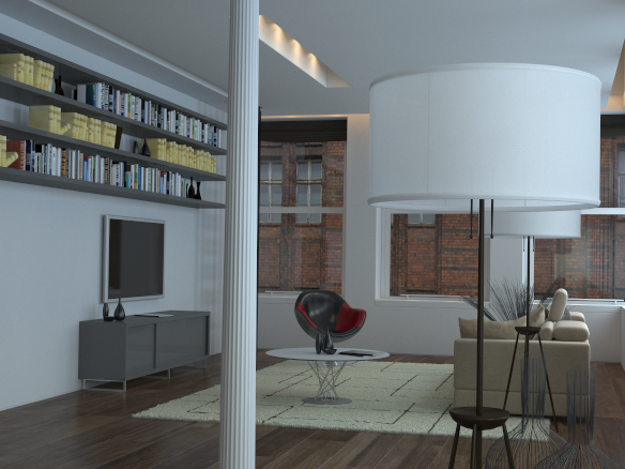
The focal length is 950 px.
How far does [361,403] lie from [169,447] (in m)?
2.18

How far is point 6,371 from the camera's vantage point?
287 inches

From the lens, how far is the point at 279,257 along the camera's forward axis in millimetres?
12637

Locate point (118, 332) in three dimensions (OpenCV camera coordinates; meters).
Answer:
(-1.68, 0.85, 8.26)

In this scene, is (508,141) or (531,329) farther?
(531,329)

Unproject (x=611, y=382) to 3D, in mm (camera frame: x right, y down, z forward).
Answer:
(2963, 1469, 9329)

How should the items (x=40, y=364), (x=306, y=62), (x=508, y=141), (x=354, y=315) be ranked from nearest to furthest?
1. (x=508, y=141)
2. (x=40, y=364)
3. (x=306, y=62)
4. (x=354, y=315)

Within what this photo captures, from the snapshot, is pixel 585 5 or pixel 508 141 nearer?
pixel 508 141

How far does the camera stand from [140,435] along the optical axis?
20.7 feet

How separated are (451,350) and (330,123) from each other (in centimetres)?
332

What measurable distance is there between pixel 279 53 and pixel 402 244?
4.40 meters

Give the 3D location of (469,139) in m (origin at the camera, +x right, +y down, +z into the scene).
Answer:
(0.42, -0.26, 2.56)

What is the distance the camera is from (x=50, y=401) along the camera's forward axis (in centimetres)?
774

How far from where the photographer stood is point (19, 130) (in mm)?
6728

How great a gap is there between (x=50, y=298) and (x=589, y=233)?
264 inches

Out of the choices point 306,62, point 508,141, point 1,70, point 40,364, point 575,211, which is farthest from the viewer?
point 306,62

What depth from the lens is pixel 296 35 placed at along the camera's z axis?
25.4 ft

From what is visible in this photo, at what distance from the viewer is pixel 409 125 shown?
105 inches

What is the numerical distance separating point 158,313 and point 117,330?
147 centimetres

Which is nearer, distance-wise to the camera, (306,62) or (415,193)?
(415,193)

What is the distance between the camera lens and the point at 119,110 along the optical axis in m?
8.29

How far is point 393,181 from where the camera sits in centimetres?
270

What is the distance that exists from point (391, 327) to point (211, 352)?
2.26 metres
